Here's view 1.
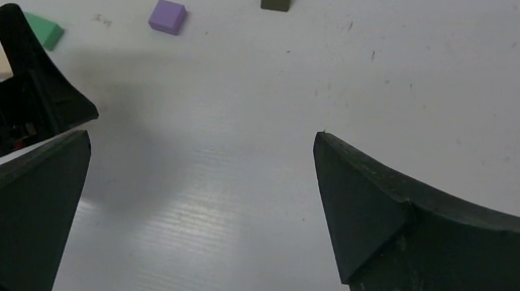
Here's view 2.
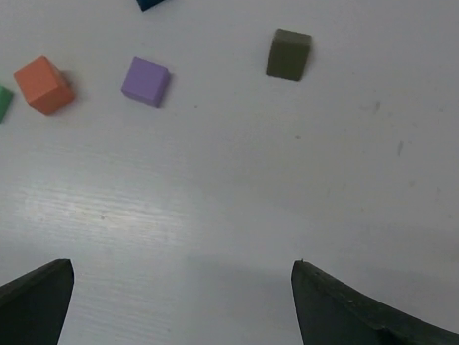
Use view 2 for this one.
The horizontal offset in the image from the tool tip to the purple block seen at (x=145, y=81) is 3.5 cm to the left.
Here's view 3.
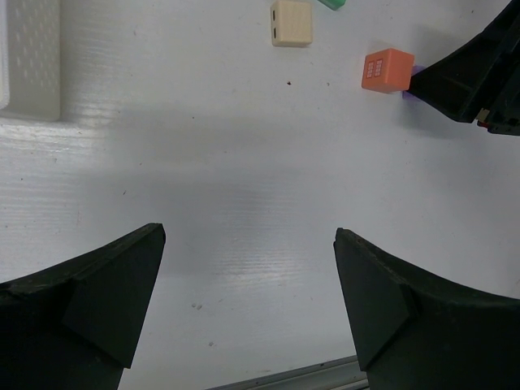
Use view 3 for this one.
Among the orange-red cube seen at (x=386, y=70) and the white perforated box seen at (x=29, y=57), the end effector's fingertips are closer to the white perforated box.
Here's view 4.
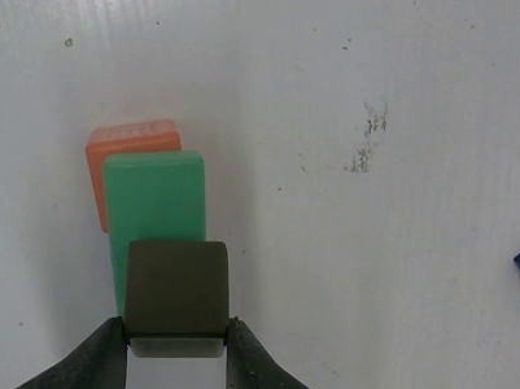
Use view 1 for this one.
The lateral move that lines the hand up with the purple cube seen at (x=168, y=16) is 4.4 cm to the left.
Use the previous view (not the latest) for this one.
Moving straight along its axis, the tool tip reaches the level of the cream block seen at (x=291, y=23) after 17.6 cm.
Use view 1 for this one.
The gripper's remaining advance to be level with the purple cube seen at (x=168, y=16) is 23.8 cm.
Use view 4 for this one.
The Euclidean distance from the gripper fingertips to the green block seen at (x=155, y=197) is 3.9 cm.
